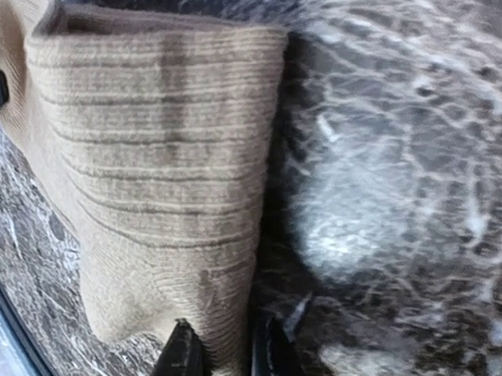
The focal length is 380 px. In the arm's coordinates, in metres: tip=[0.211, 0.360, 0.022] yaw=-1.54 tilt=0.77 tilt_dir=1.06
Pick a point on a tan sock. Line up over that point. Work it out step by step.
Tan sock: pixel (137, 113)
Where the gripper would land: (229, 341)
Error right in the picture ≈ -0.013 m
Error up in the picture ≈ 0.048 m
Picture right, in the arm's axes = (cos(yaw), sin(yaw)) = (cos(-1.54), sin(-1.54)) = (0.031, -1.000)
Picture up, in the arm's axes = (-sin(yaw), cos(yaw)) = (1.000, 0.031)
Move = error right · picture right + error up · picture up = -0.013 · (0.031, -1.000) + 0.048 · (1.000, 0.031) = (0.048, 0.014) m
Target = tip + move = (0.211, 0.360) + (0.048, 0.014) = (0.259, 0.374) m
Distance to move = √(0.048² + 0.014²) = 0.050 m
Already lined up (within 0.02 m)? 0.050 ≥ 0.02, so no
